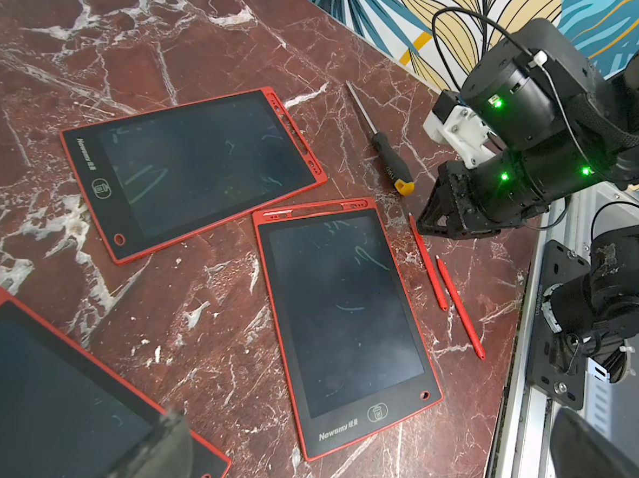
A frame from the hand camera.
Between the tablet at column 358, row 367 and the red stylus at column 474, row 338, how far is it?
141 mm
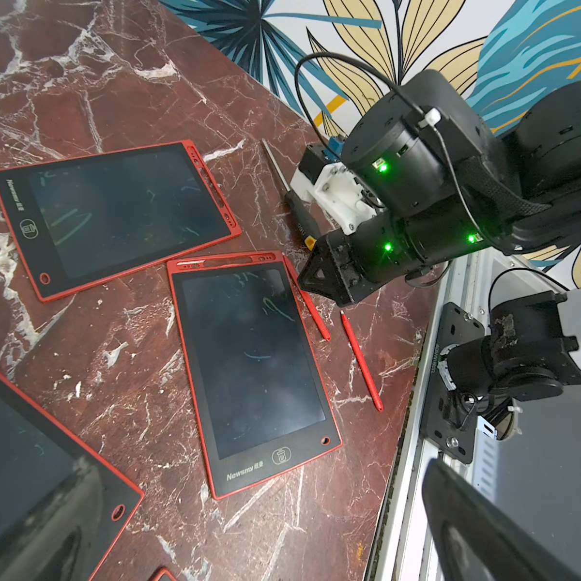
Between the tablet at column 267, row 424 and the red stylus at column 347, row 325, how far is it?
157 mm
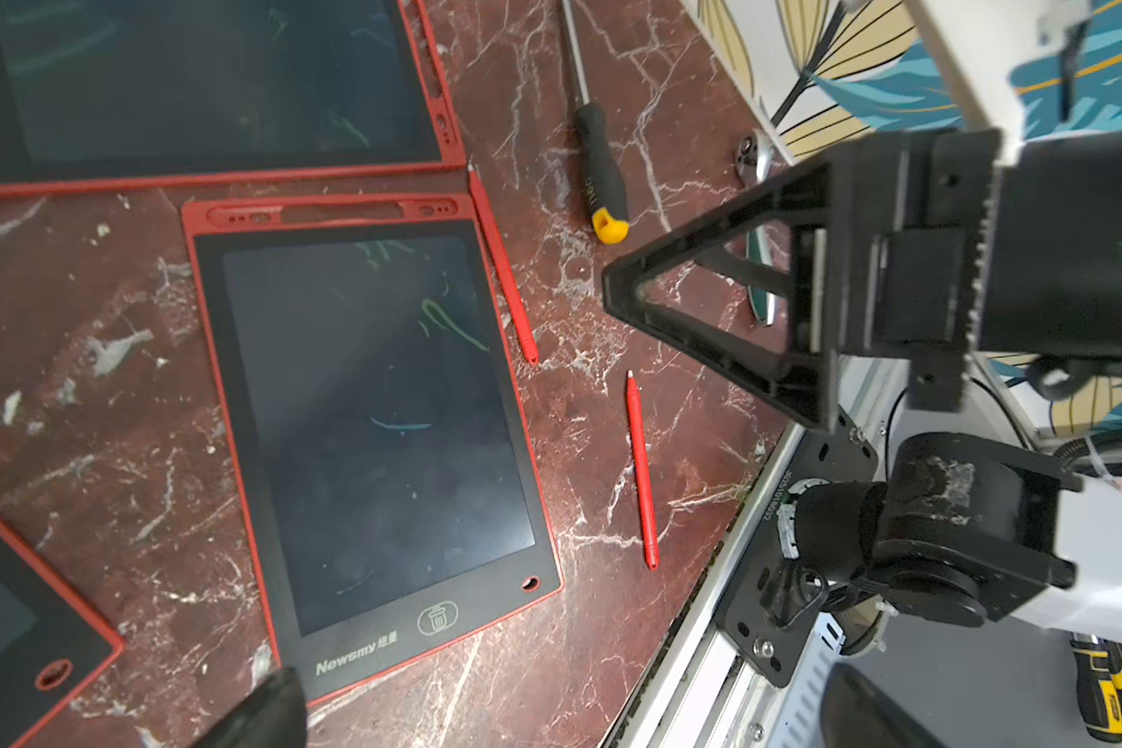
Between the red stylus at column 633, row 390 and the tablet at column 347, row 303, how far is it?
179 mm
